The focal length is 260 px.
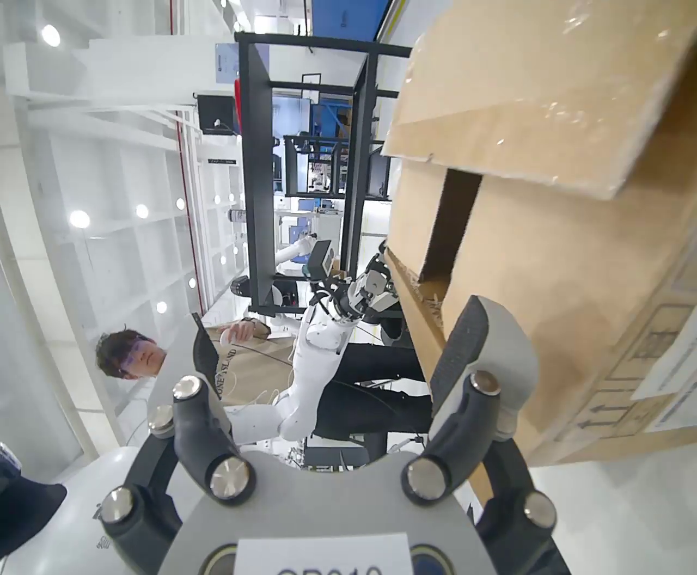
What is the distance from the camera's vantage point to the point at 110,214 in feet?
12.118

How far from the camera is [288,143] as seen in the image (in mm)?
1482

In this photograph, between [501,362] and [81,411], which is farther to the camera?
[81,411]

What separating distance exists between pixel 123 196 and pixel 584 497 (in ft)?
17.363

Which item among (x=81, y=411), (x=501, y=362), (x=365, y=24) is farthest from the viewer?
(x=81, y=411)

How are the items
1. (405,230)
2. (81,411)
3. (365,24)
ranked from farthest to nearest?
(81,411), (365,24), (405,230)

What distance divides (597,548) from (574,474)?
0.062 meters

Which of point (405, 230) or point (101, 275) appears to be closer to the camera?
point (405, 230)

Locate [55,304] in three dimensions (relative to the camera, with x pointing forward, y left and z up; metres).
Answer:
(2.756, 3.156, -0.229)

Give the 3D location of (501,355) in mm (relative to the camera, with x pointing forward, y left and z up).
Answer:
(72, -44, -20)

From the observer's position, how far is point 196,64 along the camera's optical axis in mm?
2692

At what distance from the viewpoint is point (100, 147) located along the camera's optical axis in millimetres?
3428

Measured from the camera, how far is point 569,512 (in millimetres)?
235

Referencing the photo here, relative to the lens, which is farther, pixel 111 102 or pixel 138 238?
pixel 138 238

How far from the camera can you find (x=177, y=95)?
9.363ft

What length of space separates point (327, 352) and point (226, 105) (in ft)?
10.944

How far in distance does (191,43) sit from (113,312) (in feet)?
11.869

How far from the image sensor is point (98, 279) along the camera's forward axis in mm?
3514

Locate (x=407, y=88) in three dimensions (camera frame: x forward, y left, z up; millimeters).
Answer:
(278, -72, 211)

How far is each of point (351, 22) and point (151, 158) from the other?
399.0cm

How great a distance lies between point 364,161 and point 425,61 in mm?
531

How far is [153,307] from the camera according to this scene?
4.552 metres

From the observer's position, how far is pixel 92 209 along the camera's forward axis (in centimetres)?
341.3
